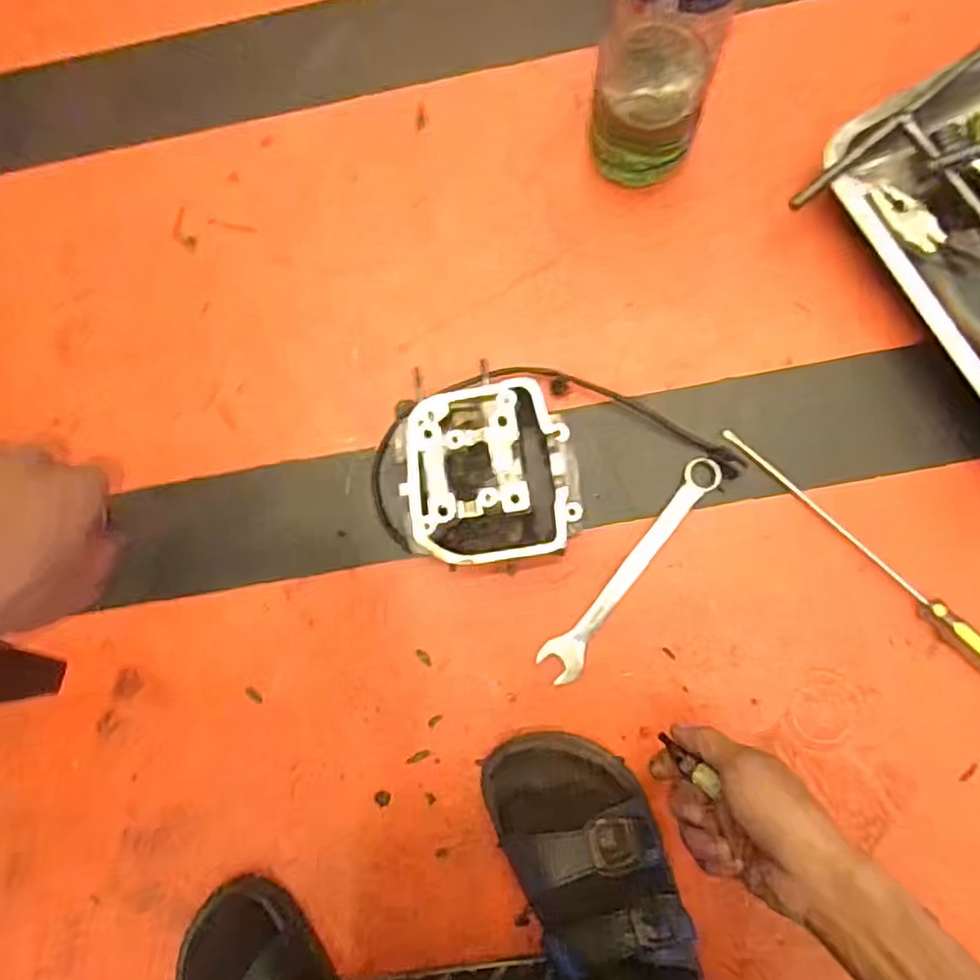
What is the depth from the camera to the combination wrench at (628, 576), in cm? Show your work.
Opposite edges: (720, 471), (553, 682)
Real size across the line of sight ≈ 20.5 cm
Size in the image = sqrt((720 - 553)^2 + (682 - 471)^2) = 269 px
Focal length ≈ 640 px
Depth = focal length * real size / size in the image = 640 * 20.5 / 269 = 48.8 cm
